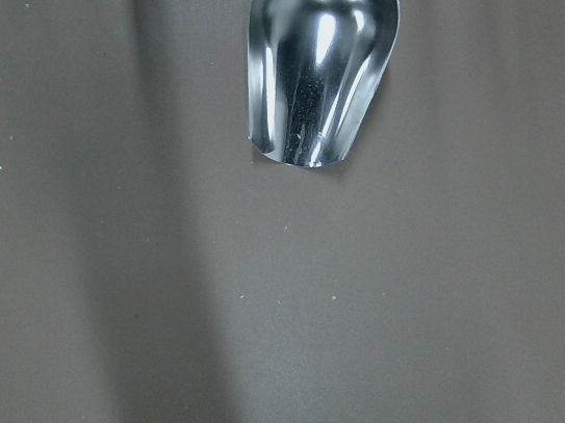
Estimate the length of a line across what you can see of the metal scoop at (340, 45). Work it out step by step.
True span ≈ 9.5 cm
Endpoints: (249, 42), (391, 48)
Span in pixels = sqrt((391 - 249)^2 + (48 - 42)^2) = 142 px
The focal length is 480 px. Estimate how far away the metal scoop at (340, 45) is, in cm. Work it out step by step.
Depth = focal length * true span / span in pixels = 480 * 9.5 / 142 = 32.1 cm
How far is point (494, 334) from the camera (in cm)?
35.6
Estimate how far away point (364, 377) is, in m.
0.356
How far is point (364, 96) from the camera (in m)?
0.326
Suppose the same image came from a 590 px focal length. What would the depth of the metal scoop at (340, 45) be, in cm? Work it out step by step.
Depth = focal length * true span / span in pixels = 590 * 9.5 / 142 = 39.5 cm
